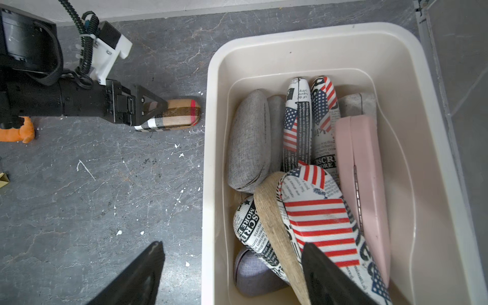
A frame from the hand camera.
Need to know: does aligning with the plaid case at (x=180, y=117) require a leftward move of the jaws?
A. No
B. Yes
B
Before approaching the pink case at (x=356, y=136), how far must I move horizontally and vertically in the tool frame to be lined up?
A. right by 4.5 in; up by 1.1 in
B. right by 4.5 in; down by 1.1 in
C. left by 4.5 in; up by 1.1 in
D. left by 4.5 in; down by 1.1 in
A
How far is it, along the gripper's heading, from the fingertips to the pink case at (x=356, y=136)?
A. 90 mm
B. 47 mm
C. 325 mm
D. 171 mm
A
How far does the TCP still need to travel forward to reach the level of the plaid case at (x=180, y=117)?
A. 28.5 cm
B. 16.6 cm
A
